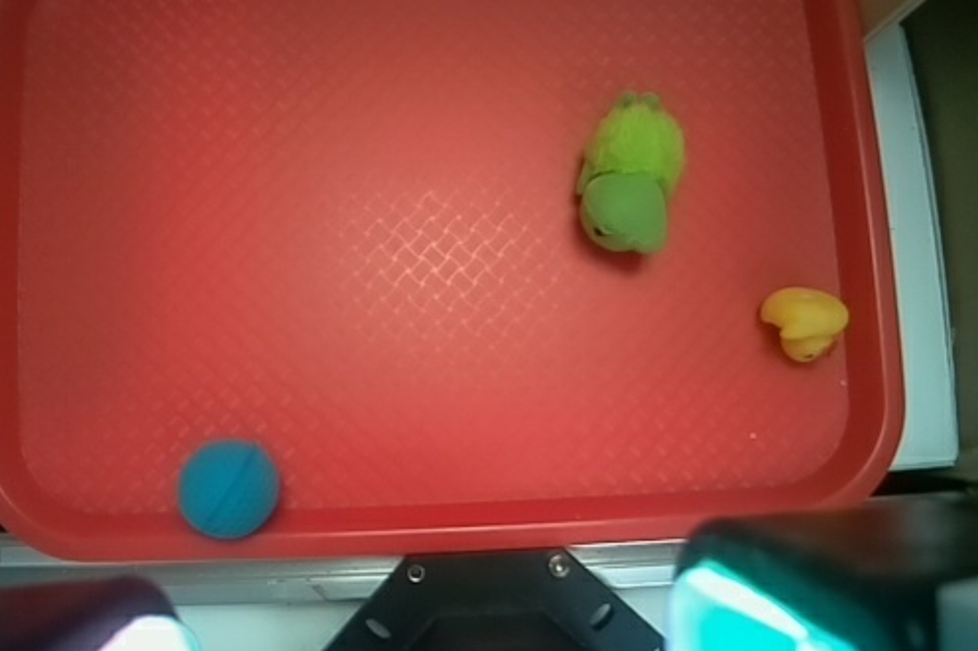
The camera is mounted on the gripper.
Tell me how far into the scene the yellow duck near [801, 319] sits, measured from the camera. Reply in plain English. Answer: That's 29.4 centimeters.
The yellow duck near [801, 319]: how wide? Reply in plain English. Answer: Looks like 3.3 centimeters.
